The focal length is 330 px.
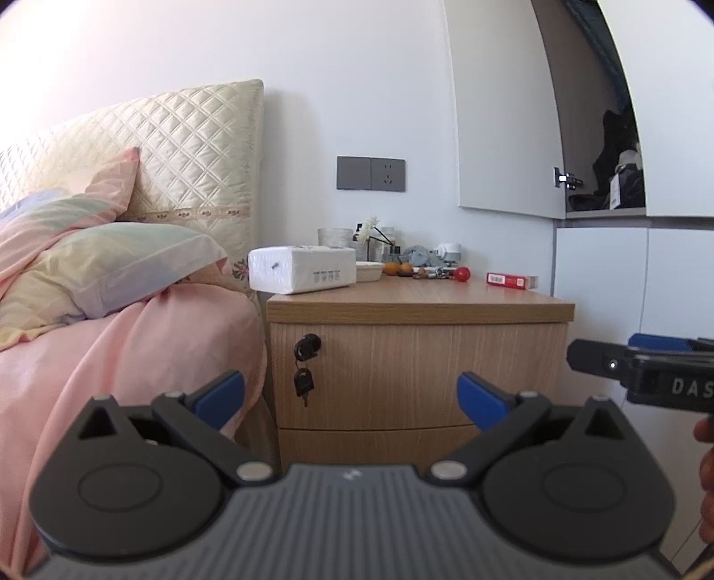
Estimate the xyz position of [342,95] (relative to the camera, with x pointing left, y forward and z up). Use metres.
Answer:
(0.033, 0.742, 0.520)

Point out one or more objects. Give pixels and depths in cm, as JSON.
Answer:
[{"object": "red ball", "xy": [462, 273], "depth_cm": 60.3}, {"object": "white tissue pack", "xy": [303, 270], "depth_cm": 40.8}, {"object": "wooden nightstand", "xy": [419, 308], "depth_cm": 36.7}, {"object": "red box", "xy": [511, 281], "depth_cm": 52.4}, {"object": "key", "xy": [304, 381], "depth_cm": 35.5}]

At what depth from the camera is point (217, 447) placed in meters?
0.07

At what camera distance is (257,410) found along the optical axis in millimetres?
540

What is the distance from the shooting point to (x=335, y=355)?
0.38m

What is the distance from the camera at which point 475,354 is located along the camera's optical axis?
0.39m

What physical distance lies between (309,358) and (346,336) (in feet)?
0.17

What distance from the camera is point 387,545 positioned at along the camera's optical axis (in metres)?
0.04

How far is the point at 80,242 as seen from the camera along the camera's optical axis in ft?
0.98

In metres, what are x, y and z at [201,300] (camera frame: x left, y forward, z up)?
(0.229, 0.458, -0.007)

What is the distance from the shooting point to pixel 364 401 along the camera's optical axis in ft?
1.28

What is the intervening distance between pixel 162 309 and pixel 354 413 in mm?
272

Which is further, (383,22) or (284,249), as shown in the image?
(383,22)

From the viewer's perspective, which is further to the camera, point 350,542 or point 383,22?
point 383,22

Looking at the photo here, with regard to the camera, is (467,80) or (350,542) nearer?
(350,542)

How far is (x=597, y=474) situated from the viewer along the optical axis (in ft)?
0.15

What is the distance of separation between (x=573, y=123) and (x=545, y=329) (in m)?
0.81

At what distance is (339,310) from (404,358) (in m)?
0.10
